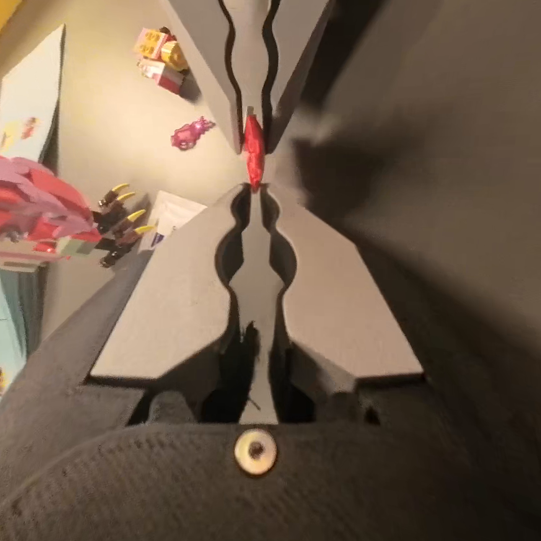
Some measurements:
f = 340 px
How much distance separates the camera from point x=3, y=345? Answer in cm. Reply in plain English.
Measured from the camera, point x=3, y=345 is 26 centimetres away.
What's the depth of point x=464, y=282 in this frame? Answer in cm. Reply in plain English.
The depth of point x=464, y=282 is 12 centimetres.
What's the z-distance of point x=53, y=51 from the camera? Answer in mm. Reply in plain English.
The estimated depth of point x=53, y=51 from the camera is 287 millimetres.
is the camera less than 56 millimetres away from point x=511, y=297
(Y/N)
N
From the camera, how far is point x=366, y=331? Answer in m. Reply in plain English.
Point x=366, y=331 has a depth from the camera of 0.08 metres.
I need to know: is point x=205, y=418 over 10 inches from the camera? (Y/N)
N
